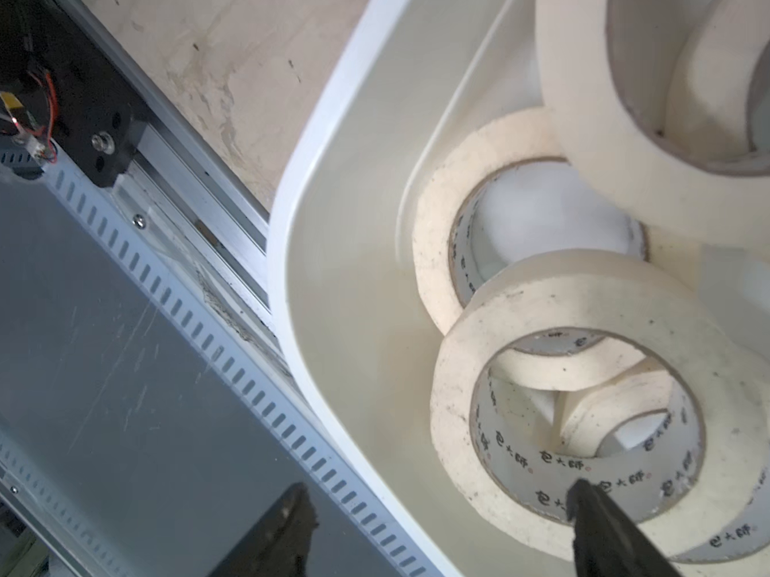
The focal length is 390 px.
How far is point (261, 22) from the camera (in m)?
0.211
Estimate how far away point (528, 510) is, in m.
0.157
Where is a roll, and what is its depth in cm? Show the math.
Position in the image: (681, 483)
Edges: (430, 410), (756, 396)
Size in pixels = √((756 − 430)² + (410 − 396)²) = 326 px
Actual size ≈ 10.7 cm
Distance = focal length × actual size ÷ size in pixels = 390 × 10.7 ÷ 326 = 12.8 cm
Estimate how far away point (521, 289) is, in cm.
12.9
